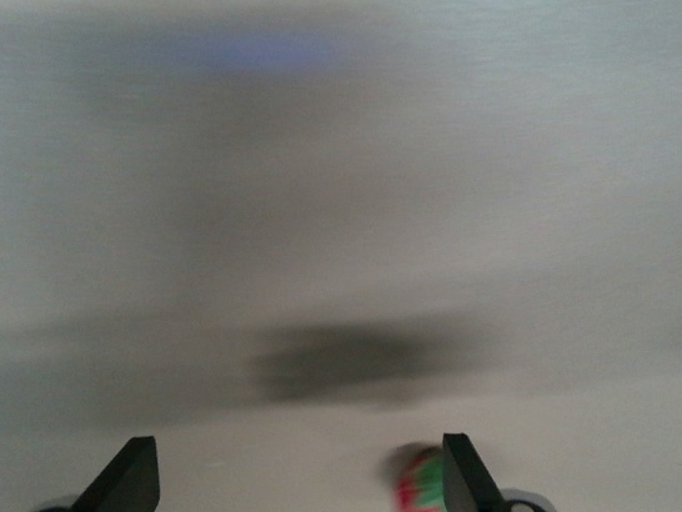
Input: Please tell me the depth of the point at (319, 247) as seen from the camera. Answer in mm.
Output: The point at (319, 247) sits about 158 mm away.
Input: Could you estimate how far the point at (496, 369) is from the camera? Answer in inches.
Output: It's roughly 7.1 in from the lens.
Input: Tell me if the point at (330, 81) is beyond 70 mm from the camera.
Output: yes
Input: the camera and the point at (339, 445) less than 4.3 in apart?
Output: no
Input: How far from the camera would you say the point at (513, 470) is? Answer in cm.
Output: Estimated at 20.4 cm.
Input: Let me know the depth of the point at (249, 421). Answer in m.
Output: It's roughly 0.191 m from the lens.
